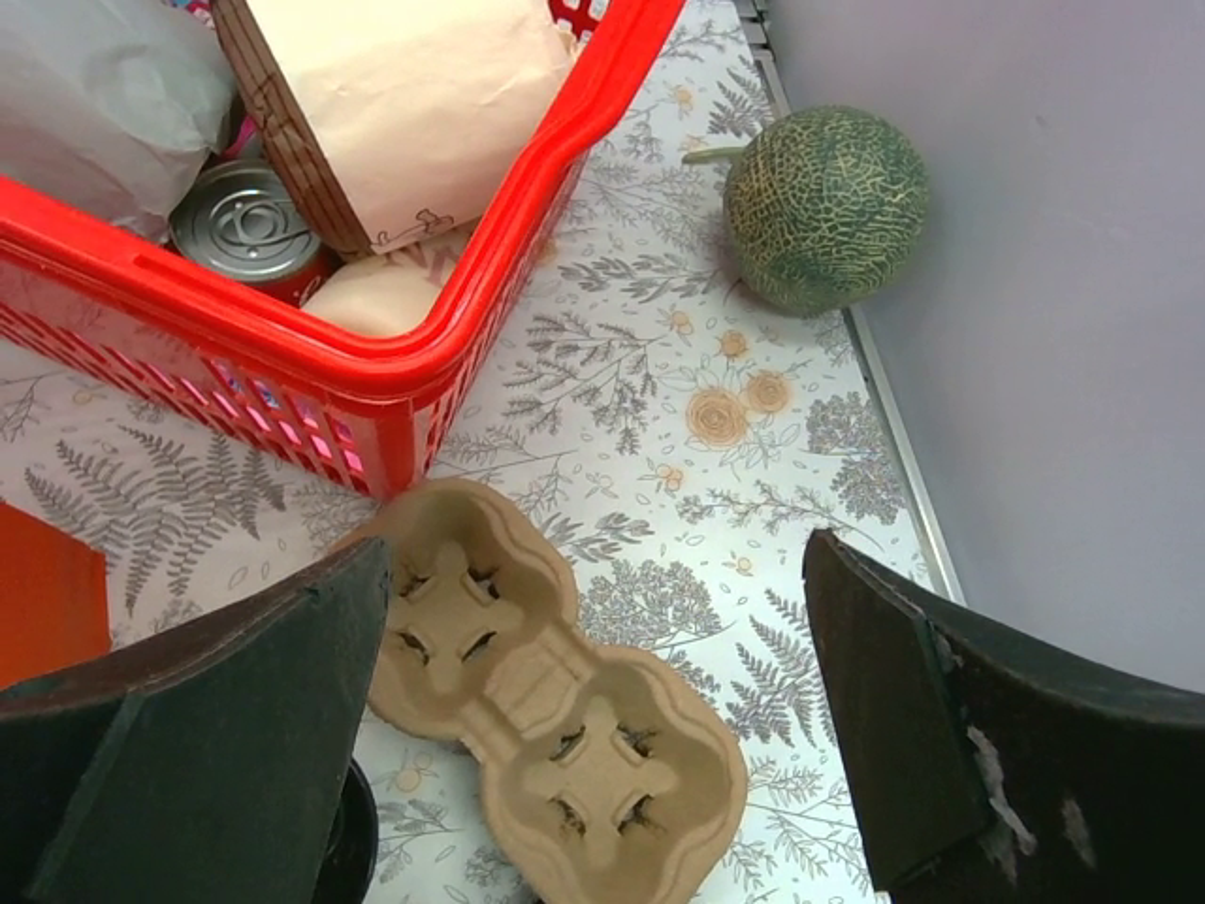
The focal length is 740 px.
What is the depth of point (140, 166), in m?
0.30
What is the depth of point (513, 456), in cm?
42.7
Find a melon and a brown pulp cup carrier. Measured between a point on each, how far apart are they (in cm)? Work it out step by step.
Melon: at (825, 193), depth ≈ 40.0 cm
Brown pulp cup carrier: at (612, 773), depth ≈ 35.5 cm
Gap across the image ≈ 31.8 cm
Depth gap = 40.0 - 35.5 = 4.5 cm
Distance = sqrt(gap across the image^2 + depth gap^2) = sqrt(31.8^2 + 4.5^2) = 32.1 cm
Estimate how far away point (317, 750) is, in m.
0.11
